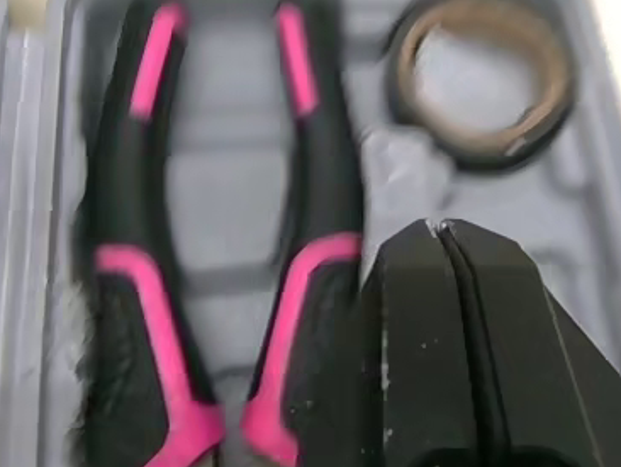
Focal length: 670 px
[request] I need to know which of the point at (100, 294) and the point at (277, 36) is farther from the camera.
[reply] The point at (277, 36).
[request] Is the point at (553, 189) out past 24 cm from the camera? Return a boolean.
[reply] False
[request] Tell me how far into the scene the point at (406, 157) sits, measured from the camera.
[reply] Approx. 13.9 cm.
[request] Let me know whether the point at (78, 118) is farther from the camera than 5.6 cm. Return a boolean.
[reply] True
